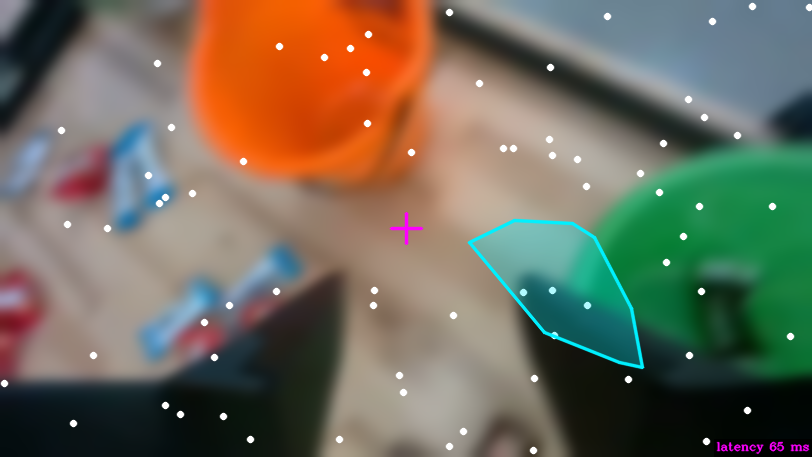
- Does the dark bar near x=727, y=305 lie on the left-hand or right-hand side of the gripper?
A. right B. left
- A
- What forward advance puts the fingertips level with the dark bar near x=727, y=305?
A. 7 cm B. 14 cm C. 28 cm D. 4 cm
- B
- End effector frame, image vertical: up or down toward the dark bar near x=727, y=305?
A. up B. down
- B
